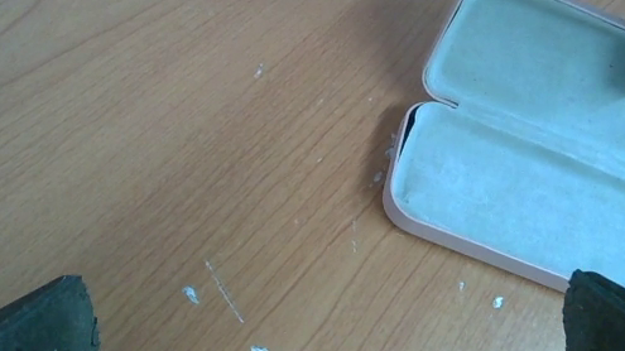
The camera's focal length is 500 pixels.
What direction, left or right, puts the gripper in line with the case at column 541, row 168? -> Right
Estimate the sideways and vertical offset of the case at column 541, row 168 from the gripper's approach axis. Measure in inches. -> Right: 4.5 in, then down: 2.3 in
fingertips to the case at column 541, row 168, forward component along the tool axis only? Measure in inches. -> 6.1 in
